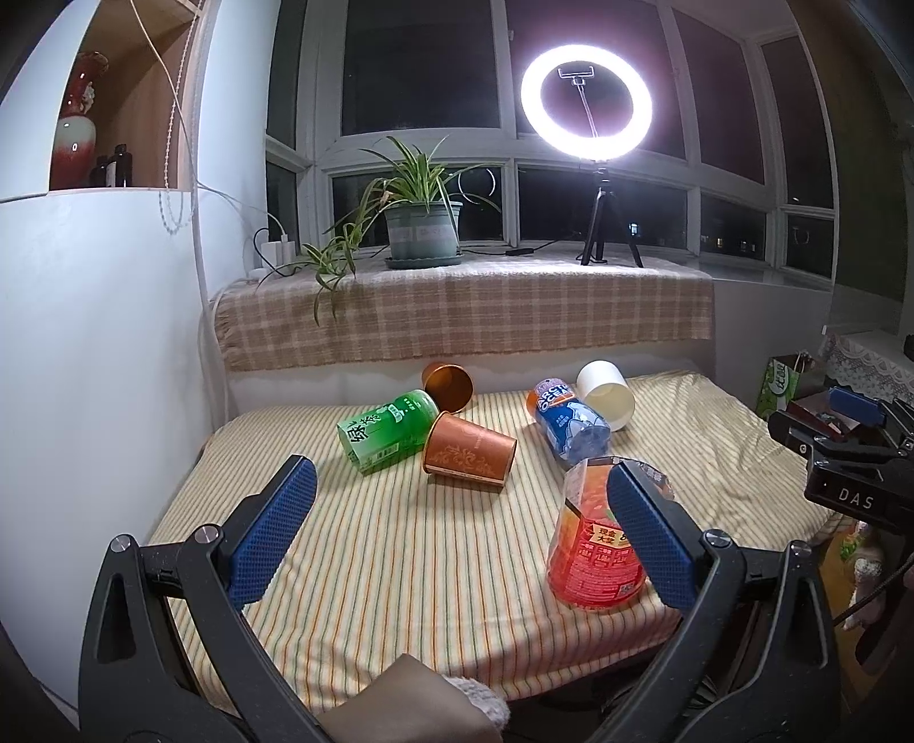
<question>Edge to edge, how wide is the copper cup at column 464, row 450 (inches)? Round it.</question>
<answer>approximately 2in</answer>
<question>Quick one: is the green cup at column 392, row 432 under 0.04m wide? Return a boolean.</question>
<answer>false</answer>
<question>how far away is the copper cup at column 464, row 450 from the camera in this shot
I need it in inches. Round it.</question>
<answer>approximately 13in</answer>
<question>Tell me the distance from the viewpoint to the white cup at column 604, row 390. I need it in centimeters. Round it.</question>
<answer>approximately 42cm</answer>
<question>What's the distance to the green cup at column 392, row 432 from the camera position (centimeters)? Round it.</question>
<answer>approximately 39cm</answer>
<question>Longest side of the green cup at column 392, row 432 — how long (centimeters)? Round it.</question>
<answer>approximately 12cm</answer>
